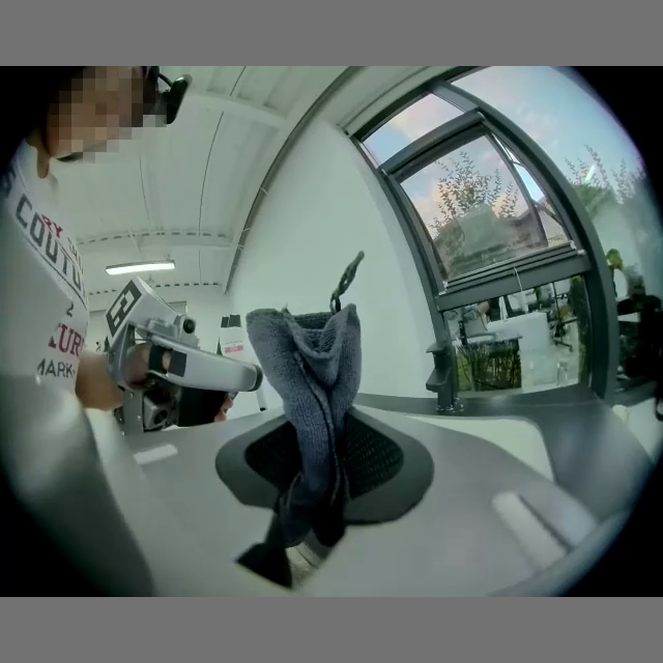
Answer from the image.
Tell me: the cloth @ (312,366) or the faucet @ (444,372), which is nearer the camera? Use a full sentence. Between the faucet @ (444,372) and the cloth @ (312,366), the nearer to the camera turns out to be the cloth.
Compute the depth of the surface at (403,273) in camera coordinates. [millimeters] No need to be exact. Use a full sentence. The photo places the surface at (403,273) at a depth of 507 mm.
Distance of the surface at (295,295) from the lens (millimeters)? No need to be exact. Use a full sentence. The range from the camera to the surface at (295,295) is 1042 mm.
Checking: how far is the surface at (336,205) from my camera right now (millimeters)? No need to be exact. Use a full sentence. The camera is separated from the surface at (336,205) by 690 mm.
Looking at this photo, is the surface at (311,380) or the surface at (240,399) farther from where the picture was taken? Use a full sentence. Between the surface at (240,399) and the surface at (311,380), the one that lies farther from the camera is the surface at (240,399).
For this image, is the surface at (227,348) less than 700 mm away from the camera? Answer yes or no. no
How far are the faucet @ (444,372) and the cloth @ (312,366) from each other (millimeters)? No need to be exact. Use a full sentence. The actual distance between the faucet @ (444,372) and the cloth @ (312,366) is close to 382 mm.
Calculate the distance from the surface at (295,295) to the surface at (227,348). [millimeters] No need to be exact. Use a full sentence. The surface at (227,348) lies at a distance from the surface at (295,295) of about 1022 mm.
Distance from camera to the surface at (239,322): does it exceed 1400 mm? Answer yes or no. yes
